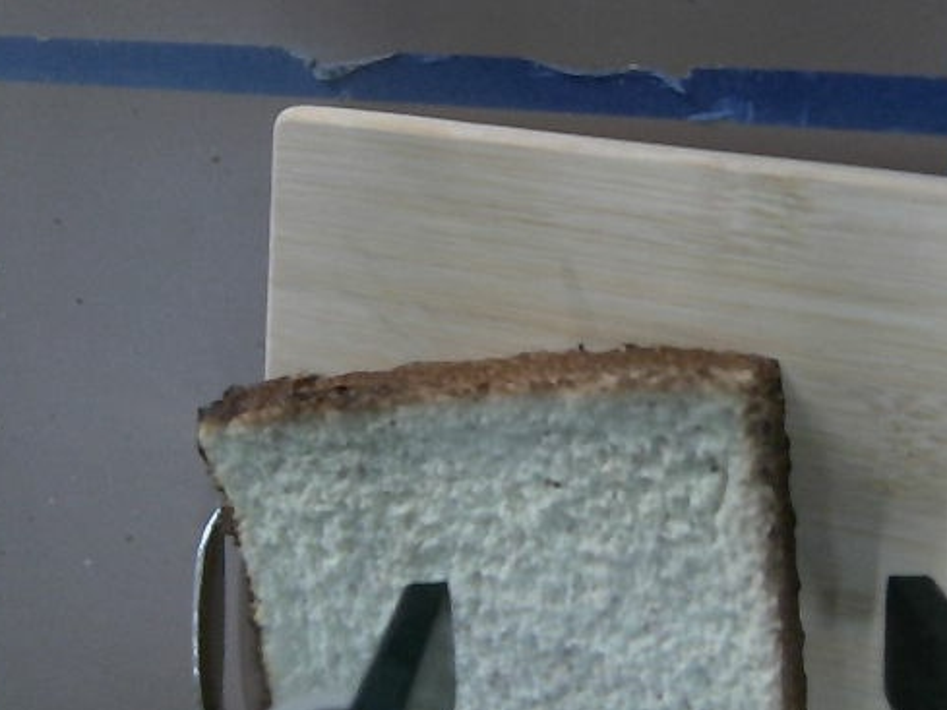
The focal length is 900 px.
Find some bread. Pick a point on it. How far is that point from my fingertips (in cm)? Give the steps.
Where the fingertips would meet: pixel (664, 614), depth ≈ 16.0 cm
Bread: pixel (597, 503), depth ≈ 15.5 cm
Forward = object depth - fingertip depth = 15.5 - 16.0 = -0.5 cm
Right of the fingertips ≈ -1.2 cm
Down from the fingertips ≈ -2.1 cm
Distance = √(forward² + right² + down²) = √((-0.5)² + (-1.2)² + (-2.1)²) = 2.5 cm
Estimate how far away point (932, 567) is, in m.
0.16
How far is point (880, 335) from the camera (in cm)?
15.3
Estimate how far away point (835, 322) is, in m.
0.15
